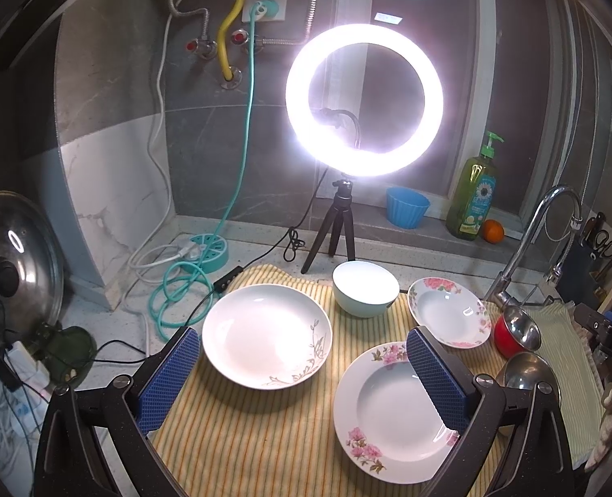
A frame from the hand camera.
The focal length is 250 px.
- depth of pixel (x=460, y=135)
[A] 155 centimetres [B] 28 centimetres [C] 88 centimetres [D] 50 centimetres
- [D] 50 centimetres
- Say whether pixel (x=404, y=361) is located less than 20 centimetres from the camera that shot this.
[A] Yes [B] No
- [B] No
- depth of the pale green bowl at pixel (x=365, y=287)
[A] 36 centimetres [B] 60 centimetres
- [A] 36 centimetres
- Distance of pixel (x=310, y=453) from the lens?
[A] 20 centimetres [B] 13 centimetres
- [A] 20 centimetres
- What distance is the striped yellow cloth at pixel (x=267, y=440) from the camera at?
[A] 41 centimetres [B] 21 centimetres
- [B] 21 centimetres
- how far away is the tripod at pixel (x=343, y=201) from the camera in this shot
[A] 21 centimetres [B] 42 centimetres [C] 11 centimetres
- [B] 42 centimetres
- the camera and pixel (x=224, y=390) more than 50 centimetres apart?
[A] No [B] Yes
- [A] No
- Compare the depth of pixel (x=360, y=448) and pixel (x=209, y=90); which is closer to the camera?
[A] pixel (x=209, y=90) [B] pixel (x=360, y=448)
- [B] pixel (x=360, y=448)
